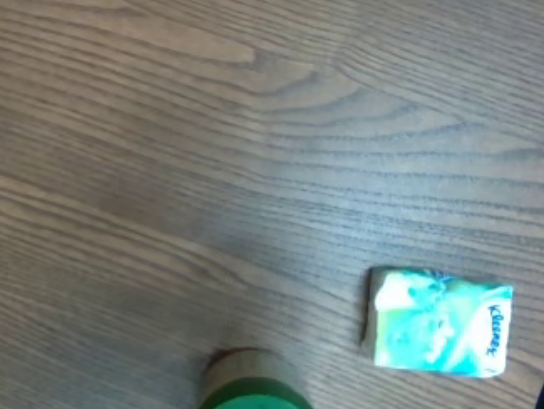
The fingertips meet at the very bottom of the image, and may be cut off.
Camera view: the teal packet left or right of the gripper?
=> right
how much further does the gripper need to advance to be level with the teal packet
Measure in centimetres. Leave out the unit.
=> 17.0
